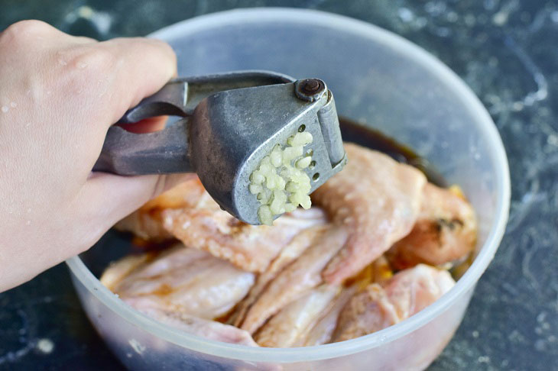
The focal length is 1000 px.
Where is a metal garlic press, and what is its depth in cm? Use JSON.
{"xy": [228, 133], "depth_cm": 36.1}
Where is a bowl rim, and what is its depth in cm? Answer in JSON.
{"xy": [387, 331], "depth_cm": 39.7}
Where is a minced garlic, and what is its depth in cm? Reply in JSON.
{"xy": [283, 179], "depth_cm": 36.7}
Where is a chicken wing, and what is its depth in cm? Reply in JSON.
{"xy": [216, 227], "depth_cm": 44.8}
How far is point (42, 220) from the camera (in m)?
0.373
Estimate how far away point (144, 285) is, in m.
0.446
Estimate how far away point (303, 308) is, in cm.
44.1
